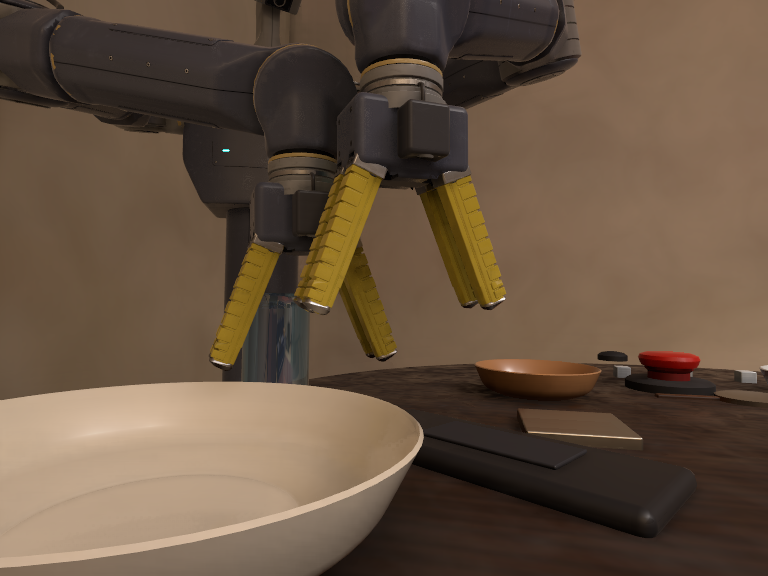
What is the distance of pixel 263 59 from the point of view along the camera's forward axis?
0.409 metres

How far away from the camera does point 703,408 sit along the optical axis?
544 mm

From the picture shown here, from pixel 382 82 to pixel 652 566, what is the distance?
32.1 cm

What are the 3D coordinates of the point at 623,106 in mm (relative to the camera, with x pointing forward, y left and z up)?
(2675, -1340, 1015)

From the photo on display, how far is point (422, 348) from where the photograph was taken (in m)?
2.837

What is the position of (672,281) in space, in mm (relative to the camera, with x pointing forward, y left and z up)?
(2595, -1565, 35)

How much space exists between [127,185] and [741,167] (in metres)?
2.951

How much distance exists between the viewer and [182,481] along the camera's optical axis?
293mm

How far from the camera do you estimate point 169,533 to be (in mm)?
227

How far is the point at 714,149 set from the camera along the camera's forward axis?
2.580 m

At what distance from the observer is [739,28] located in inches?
101.53

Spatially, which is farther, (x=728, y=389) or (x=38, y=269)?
(x=38, y=269)

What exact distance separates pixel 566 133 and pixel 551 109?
166 millimetres

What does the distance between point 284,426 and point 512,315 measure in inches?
99.90

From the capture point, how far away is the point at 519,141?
2.776m

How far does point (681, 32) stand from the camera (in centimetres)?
263.3

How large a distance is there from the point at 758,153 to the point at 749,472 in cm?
293.1

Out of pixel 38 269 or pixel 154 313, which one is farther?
pixel 154 313

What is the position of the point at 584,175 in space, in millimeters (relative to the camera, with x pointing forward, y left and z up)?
(2701, -1132, 635)

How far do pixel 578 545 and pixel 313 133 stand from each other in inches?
13.38

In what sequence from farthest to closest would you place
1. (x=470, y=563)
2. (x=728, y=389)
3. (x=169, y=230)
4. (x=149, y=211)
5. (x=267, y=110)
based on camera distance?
(x=169, y=230), (x=149, y=211), (x=728, y=389), (x=267, y=110), (x=470, y=563)

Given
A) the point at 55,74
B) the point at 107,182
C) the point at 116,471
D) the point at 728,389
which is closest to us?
the point at 116,471

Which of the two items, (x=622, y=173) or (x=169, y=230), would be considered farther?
(x=622, y=173)
